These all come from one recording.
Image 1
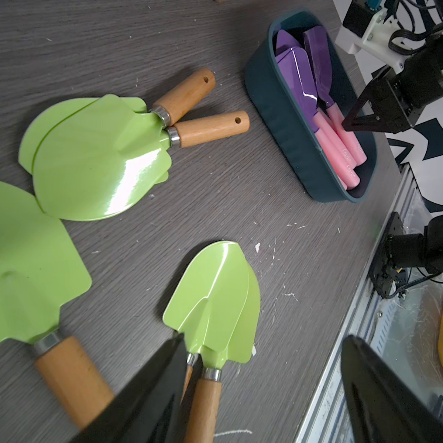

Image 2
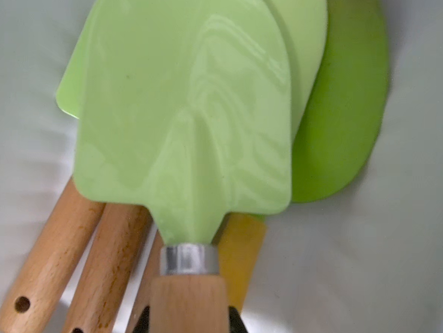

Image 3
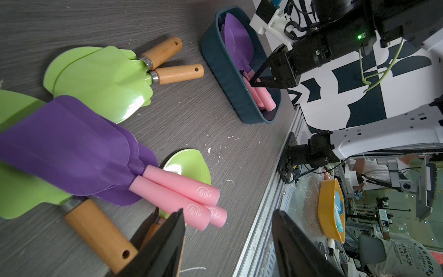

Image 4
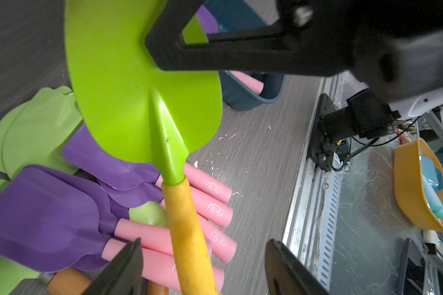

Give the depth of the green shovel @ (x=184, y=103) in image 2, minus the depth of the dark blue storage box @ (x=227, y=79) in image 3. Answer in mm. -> -234
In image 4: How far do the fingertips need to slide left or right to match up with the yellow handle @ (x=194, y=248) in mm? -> 3 to the left
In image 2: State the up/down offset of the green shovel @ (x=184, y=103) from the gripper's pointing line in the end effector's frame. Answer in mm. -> 70 up
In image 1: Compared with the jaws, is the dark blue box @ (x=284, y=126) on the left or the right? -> right
